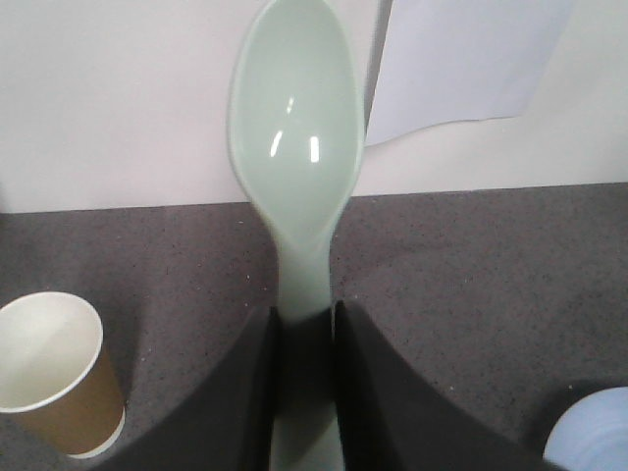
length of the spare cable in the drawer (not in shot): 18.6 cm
Say the depth of point [169, 111]. Answer in cm.
53.0 cm
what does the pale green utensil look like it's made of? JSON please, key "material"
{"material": "plastic"}
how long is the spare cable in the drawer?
18.6 cm
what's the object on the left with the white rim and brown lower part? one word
cup
how far away is the cup at [54, 377] from the camera in this shot
Answer in cm.
38.4 cm
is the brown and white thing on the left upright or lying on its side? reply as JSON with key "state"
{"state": "upright"}
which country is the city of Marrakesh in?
Marrakesh is in Morocco.
